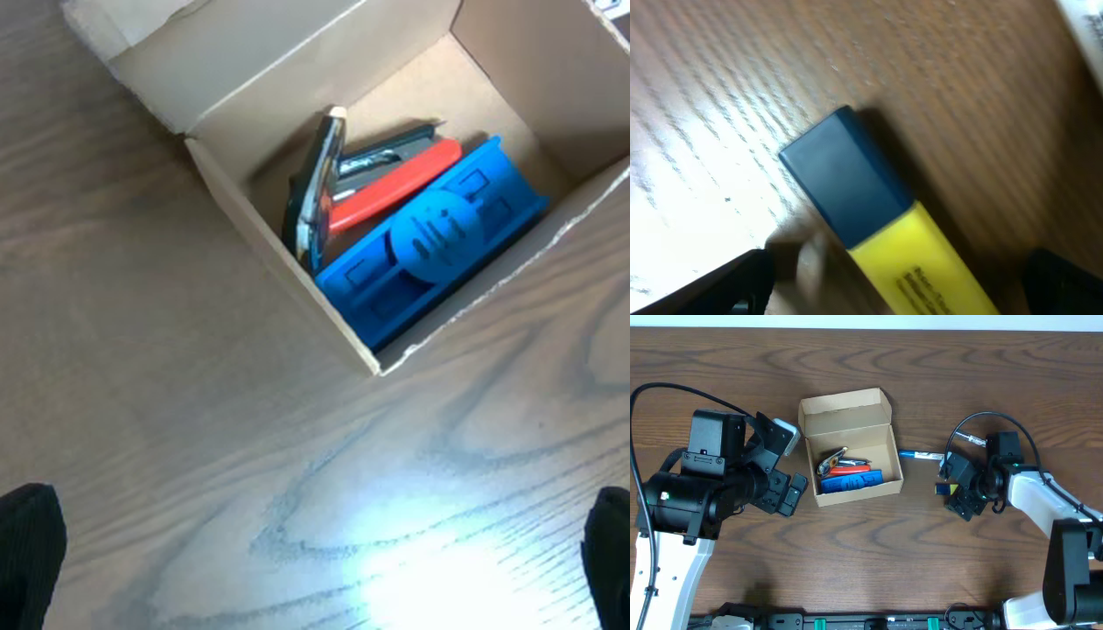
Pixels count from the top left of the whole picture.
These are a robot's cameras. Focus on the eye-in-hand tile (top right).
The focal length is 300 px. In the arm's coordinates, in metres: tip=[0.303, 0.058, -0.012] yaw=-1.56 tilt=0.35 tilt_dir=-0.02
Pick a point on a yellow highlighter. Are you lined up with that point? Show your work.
Yellow highlighter: pixel (915, 264)
Going straight down, the gripper lands at: (893, 271)
Gap right in the image: about 0.006 m
Gap up in the image: about 0.008 m
Image right, in the arm's axes = (cos(yaw), sin(yaw)) = (cos(-1.56), sin(-1.56)) = (0.011, -1.000)
Image up, in the arm's axes = (-sin(yaw), cos(yaw)) = (1.000, 0.011)
Move = gap right * image right + gap up * image up = 0.006 * (0.011, -1.000) + 0.008 * (1.000, 0.011) = (0.008, -0.006) m
New position = tip + move = (0.303, 0.058) + (0.008, -0.006) = (0.311, 0.052) m
Length of the move = sqrt(0.008^2 + (-0.006)^2) = 0.010 m
Lined up (within 0.02 m)? 0.010 < 0.02, so yes
